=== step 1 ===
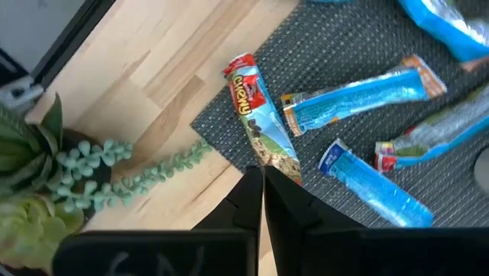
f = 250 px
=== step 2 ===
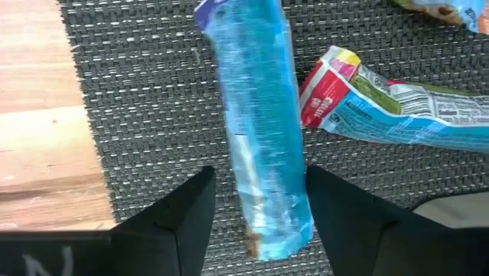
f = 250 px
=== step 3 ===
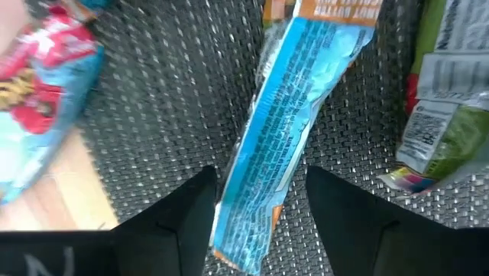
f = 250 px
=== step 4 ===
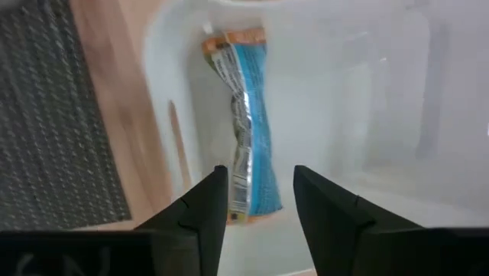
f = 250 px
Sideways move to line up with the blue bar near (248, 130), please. 0.3 in left
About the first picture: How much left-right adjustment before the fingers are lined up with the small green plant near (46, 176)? 5.9 in left
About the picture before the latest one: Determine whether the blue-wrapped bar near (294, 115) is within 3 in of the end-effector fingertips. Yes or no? yes
